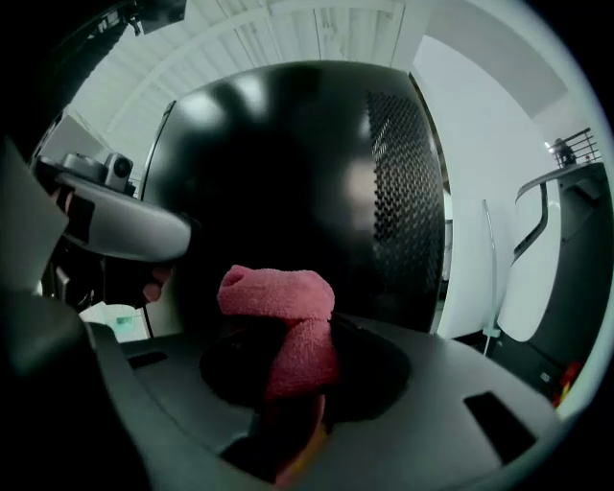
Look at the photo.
How far does the camera sit from the spot at <259, 310>, in millimeters? Just the number.
Answer:
85
From where this photo was taken, how far away is the spot at <411, 339>, in millimeters? Just the number.
Answer:
63
How much distance separates the camera from the spot at <247, 292>, in millimeters? Just the number.
Answer:
91
In this picture, how far from the camera is the spot at <285, 291>, in millimeters? Just the number.
Answer:
91
Can you measure the spot at <298, 282> to the spot at <267, 312>, in millimeters? Just the number.
Answer:
28
How far off is the spot at <298, 282> from whoever took this picture, in millimeters? Just the number.
Answer:
95
The spot at <305, 295> is how far from the camera, in millimeters? Just the number.
Answer:
93
Depth estimate for the spot at <267, 312>, please. Answer in millimeters. Just the number.
Answer:
84
